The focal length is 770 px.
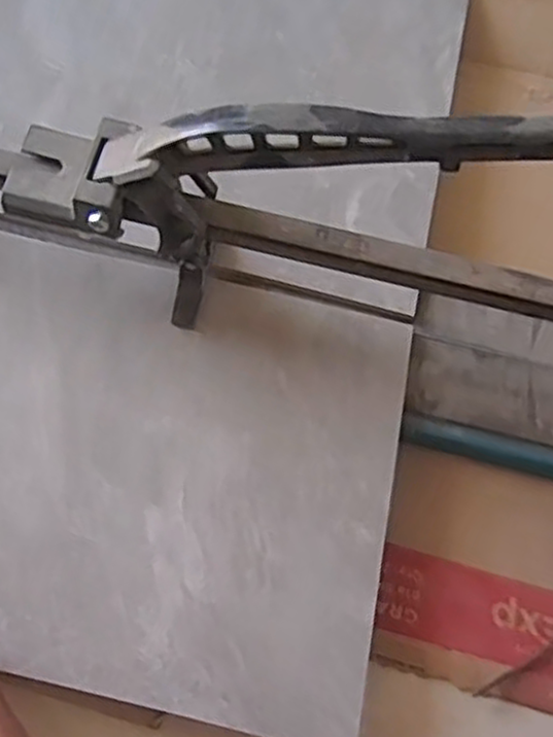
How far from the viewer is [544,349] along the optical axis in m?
0.701

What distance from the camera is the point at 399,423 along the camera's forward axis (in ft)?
2.114

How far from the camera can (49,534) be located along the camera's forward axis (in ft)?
1.834

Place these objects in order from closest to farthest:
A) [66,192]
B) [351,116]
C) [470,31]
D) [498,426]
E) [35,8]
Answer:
[351,116] < [66,192] < [498,426] < [35,8] < [470,31]

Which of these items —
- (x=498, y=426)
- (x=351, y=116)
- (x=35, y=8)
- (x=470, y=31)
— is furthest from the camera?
(x=470, y=31)

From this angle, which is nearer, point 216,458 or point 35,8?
point 216,458

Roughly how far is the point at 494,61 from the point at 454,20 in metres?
0.067

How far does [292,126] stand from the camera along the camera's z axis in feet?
1.603

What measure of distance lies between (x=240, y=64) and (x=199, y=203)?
0.254 metres

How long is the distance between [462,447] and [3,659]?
40.0 cm

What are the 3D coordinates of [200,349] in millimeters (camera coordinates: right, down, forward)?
(-65, -15, 638)

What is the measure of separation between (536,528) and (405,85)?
0.437 metres

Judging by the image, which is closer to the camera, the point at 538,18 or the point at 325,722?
the point at 325,722

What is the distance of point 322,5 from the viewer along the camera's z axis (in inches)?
32.33

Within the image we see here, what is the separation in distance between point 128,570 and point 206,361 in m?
0.181

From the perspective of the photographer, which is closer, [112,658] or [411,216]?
[112,658]

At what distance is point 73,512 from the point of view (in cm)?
57.1

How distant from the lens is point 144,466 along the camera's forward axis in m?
0.594

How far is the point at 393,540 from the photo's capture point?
633 millimetres

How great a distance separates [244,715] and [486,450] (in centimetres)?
29.5

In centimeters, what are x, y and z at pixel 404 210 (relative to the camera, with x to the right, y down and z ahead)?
(11.2, -14.1, 72.4)

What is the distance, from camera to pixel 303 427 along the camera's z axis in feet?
2.046

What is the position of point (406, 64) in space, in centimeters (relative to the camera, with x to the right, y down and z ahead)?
(12.4, -29.8, 80.1)
